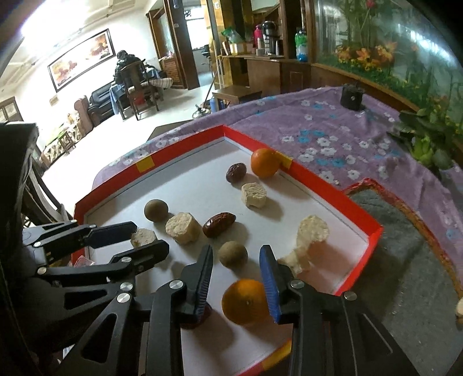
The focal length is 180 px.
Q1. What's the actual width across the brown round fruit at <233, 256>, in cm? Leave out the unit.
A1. 2.1

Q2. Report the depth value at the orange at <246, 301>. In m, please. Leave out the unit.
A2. 0.097

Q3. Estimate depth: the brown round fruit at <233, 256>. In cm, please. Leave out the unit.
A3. 12.5

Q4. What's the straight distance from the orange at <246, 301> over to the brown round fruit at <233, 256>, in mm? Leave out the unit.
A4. 36

